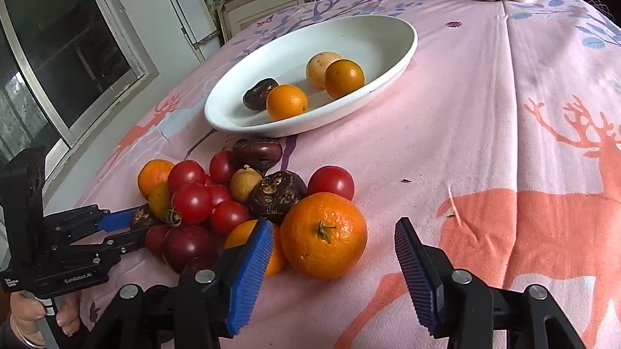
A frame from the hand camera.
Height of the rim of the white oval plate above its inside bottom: 32 mm
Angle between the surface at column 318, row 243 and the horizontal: 43°
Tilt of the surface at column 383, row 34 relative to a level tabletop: 37°
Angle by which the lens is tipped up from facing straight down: 51°
